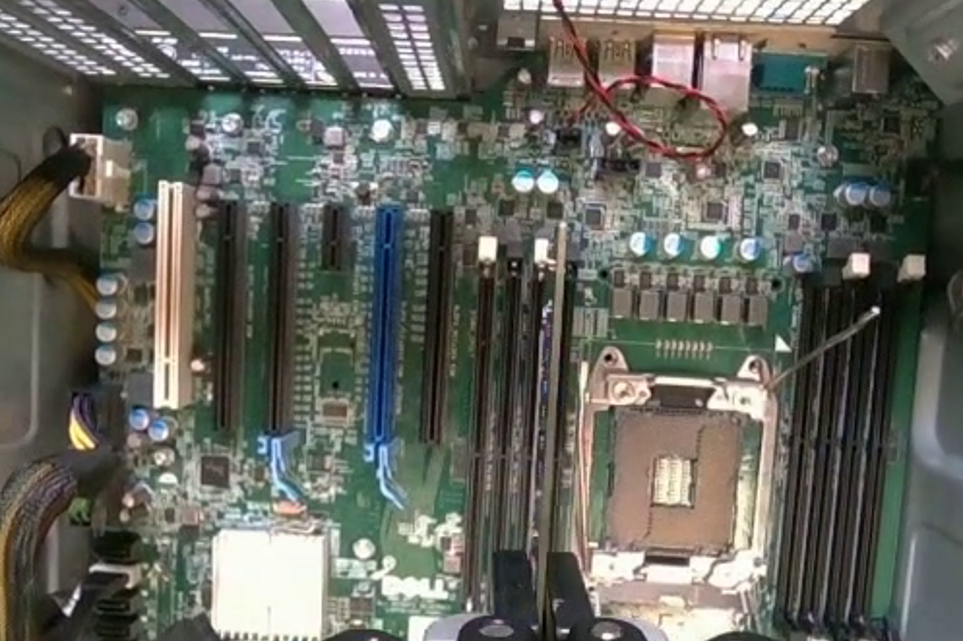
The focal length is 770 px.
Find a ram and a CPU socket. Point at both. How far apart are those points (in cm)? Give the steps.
Ram: at (551, 392), depth ~ 29.6 cm
CPU socket: at (669, 479), depth ~ 30.0 cm
Gap across the image ~ 5.8 cm
Depth gap = 30.0 - 29.6 = 0.4 cm
Straight-line distance = sqrt(gap across the image**2 + depth gap**2) = sqrt(5.8**2 + 0.4**2) = 5.8 cm
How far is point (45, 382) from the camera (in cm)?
28.1
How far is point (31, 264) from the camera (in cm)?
25.6
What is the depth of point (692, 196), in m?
0.29
